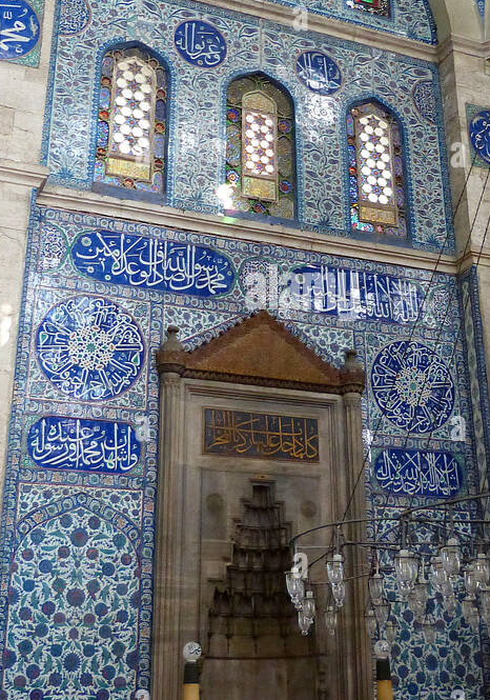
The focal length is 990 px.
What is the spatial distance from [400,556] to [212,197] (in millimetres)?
3912

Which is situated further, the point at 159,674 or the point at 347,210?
the point at 347,210

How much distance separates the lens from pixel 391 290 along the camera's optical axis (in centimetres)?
786

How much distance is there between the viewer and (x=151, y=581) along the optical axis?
6319 mm

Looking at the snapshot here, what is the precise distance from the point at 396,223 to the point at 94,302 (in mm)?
2809

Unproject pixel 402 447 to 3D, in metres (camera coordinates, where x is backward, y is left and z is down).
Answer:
(-7.38, -1.19, 0.74)

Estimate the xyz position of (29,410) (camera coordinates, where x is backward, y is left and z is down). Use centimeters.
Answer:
(-633, 136, 38)

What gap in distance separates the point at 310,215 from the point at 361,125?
1194 millimetres

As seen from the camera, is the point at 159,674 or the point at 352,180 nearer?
the point at 159,674

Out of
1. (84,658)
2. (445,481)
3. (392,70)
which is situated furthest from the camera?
(392,70)

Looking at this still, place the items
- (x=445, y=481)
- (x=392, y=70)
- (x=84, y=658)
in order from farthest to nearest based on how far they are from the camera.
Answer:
(x=392, y=70)
(x=445, y=481)
(x=84, y=658)

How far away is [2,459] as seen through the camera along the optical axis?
6.06 meters

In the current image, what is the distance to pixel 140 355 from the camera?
22.3 ft

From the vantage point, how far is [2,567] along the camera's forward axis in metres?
5.92

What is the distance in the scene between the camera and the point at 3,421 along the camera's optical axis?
6136 millimetres

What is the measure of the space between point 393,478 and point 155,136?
317 cm

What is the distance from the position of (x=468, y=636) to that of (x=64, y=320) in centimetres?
366

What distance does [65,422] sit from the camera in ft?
21.0

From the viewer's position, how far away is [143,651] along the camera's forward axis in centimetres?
614

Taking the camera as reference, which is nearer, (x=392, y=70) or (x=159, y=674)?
(x=159, y=674)

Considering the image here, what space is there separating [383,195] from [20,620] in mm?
4501

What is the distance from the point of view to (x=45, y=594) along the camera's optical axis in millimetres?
5998

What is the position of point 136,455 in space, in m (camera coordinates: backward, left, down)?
(-6.54, 0.71, 0.69)
